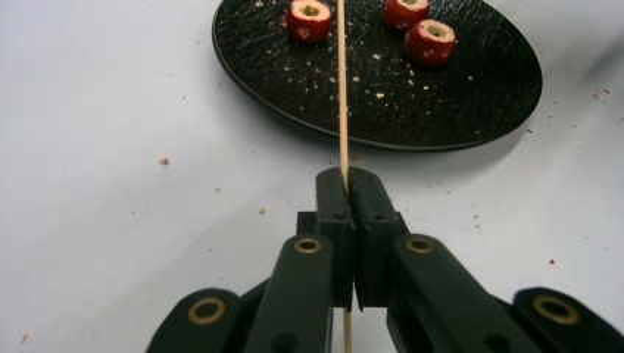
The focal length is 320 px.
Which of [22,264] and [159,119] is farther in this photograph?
[159,119]

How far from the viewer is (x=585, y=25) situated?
0.29 meters

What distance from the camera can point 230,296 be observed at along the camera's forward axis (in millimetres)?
60

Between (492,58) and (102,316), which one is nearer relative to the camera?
(102,316)

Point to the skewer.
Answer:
(340, 88)

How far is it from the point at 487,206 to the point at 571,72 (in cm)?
16.4

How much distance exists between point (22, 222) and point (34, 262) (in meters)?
0.02

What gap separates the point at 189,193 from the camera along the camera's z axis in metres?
0.15

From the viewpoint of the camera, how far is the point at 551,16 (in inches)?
11.45

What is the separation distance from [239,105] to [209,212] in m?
0.07

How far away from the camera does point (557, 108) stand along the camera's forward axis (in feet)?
0.69

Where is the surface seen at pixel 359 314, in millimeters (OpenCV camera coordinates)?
(17, 49, 113)

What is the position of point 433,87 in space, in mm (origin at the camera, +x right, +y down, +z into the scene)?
(76, -55, 197)

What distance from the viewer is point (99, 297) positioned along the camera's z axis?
0.12 meters

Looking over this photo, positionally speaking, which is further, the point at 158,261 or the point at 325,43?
the point at 325,43

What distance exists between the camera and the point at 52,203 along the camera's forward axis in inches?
5.49

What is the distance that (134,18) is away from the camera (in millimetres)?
229
